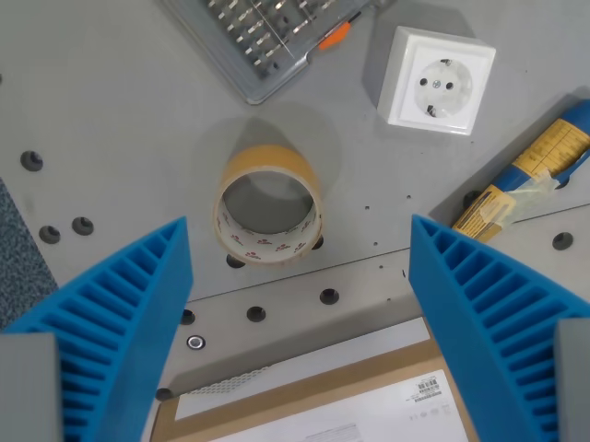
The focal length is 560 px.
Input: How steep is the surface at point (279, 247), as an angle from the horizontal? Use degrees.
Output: 88 degrees.
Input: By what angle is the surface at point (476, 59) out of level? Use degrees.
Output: 4 degrees.
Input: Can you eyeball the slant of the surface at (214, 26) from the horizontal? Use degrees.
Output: 1 degree.
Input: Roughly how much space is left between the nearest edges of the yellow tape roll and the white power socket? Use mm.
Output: 67 millimetres.
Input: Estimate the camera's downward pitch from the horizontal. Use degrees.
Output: 64 degrees.
